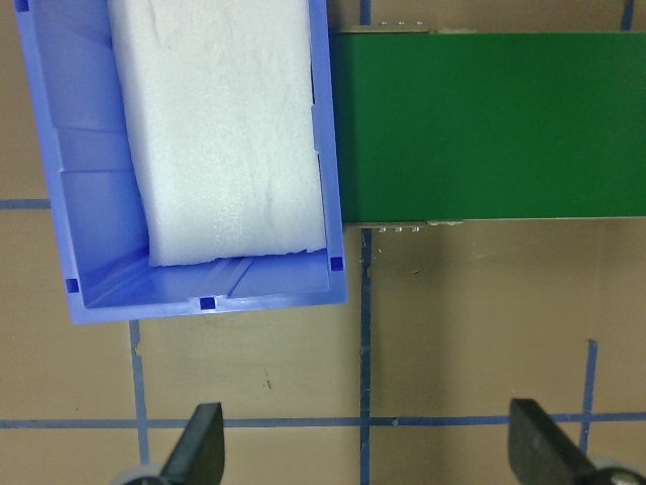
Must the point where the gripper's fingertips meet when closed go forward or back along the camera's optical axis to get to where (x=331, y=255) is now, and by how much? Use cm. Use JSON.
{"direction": "forward", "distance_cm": 16.6}

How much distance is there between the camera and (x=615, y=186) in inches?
15.23

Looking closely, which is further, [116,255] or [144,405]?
[144,405]

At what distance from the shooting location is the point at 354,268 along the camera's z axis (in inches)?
18.52

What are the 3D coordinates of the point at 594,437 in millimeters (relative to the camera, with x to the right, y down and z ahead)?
(292, 209, 507)

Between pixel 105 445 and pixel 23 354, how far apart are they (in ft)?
0.424

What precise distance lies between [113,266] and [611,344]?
49.0cm

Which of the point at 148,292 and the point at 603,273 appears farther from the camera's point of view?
the point at 603,273

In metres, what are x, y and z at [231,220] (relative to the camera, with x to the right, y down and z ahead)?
(-0.086, -0.021, 0.426)

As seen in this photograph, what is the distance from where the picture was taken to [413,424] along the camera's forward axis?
0.502m

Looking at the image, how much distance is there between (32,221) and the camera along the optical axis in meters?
0.460

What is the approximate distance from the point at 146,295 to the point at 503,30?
39.0 cm

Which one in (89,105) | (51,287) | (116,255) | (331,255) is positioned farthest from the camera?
(51,287)

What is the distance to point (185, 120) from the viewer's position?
0.410m

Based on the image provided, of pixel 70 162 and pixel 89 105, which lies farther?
pixel 89 105

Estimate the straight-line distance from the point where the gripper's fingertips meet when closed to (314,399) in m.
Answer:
0.353

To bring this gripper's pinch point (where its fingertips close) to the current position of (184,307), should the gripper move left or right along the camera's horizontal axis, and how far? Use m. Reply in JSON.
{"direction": "left", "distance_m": 0.113}

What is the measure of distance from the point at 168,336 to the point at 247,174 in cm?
19.4

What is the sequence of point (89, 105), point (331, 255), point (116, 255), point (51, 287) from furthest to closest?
1. point (51, 287)
2. point (116, 255)
3. point (89, 105)
4. point (331, 255)

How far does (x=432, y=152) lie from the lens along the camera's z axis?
0.381 metres

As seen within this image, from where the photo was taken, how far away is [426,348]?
1.596 ft

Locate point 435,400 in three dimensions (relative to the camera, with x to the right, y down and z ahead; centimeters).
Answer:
(11.7, 16.6, 49.7)

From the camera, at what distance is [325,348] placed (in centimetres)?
48.6

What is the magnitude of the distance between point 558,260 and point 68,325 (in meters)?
0.504

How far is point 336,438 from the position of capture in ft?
1.654

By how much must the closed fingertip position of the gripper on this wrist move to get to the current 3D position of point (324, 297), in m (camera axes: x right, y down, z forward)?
(-0.013, -0.020, 0.171)

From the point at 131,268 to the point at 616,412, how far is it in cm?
51.7
